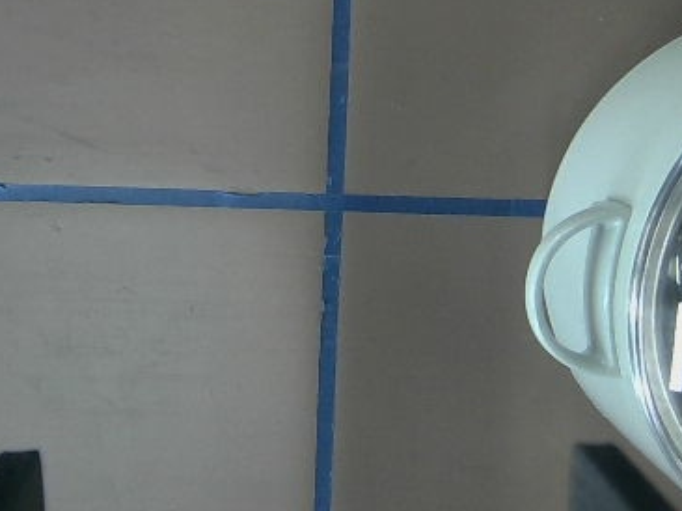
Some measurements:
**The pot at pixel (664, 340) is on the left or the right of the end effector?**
Right!

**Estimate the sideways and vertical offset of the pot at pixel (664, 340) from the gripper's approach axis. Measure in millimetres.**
Move 160 mm to the right and 35 mm down.

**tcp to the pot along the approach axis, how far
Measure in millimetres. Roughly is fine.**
Estimated 180 mm.

